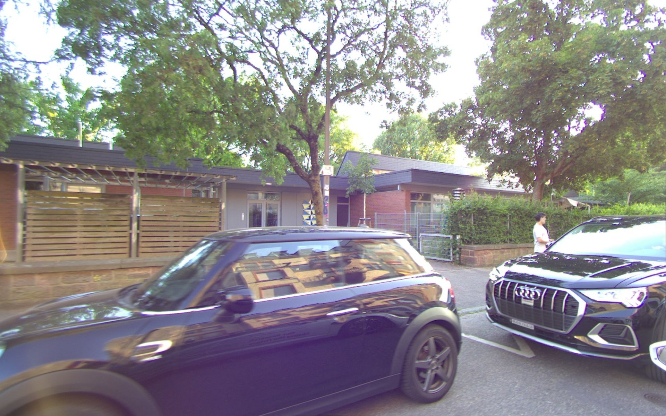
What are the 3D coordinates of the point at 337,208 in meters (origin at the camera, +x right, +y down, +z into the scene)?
(0.14, -0.14, 24.73)

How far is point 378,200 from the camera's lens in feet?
67.7

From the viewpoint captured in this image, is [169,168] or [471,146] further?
[471,146]

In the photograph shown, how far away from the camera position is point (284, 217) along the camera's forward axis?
21.0 metres

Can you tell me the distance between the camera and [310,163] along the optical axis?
30.3 ft

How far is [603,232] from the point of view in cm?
522

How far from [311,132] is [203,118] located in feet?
9.25

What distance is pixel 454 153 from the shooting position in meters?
67.9

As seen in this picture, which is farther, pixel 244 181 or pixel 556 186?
pixel 244 181

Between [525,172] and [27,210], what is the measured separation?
814 inches

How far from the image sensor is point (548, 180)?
628 inches

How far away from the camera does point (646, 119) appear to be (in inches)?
467

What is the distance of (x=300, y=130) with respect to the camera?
9411mm

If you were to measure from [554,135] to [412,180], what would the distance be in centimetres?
739

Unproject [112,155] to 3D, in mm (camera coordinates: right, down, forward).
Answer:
(-8980, -2115, 13748)

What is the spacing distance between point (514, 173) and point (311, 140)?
1172 centimetres

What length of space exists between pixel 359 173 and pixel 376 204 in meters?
3.97

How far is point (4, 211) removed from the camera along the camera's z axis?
1276 centimetres

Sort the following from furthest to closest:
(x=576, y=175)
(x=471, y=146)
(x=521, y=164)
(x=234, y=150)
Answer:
(x=576, y=175), (x=471, y=146), (x=521, y=164), (x=234, y=150)

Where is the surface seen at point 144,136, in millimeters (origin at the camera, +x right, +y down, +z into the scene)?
(-3739, -1402, 6690)

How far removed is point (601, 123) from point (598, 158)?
292 centimetres

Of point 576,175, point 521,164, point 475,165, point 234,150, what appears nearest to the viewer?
point 234,150

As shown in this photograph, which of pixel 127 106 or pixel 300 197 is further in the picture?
pixel 300 197
